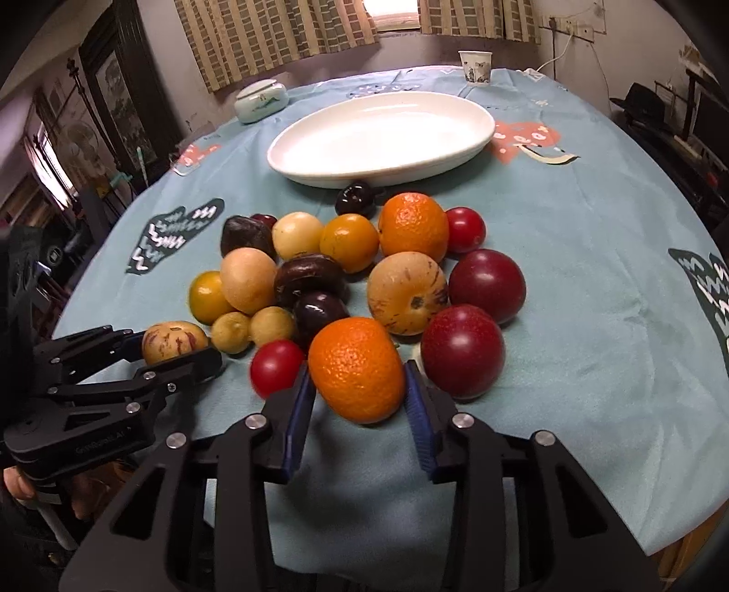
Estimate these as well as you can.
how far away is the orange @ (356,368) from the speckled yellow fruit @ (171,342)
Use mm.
112 millimeters
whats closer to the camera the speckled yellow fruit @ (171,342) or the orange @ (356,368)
The orange
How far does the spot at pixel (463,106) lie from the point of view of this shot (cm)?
27.3 centimeters
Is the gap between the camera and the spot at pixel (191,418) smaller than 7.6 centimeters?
No
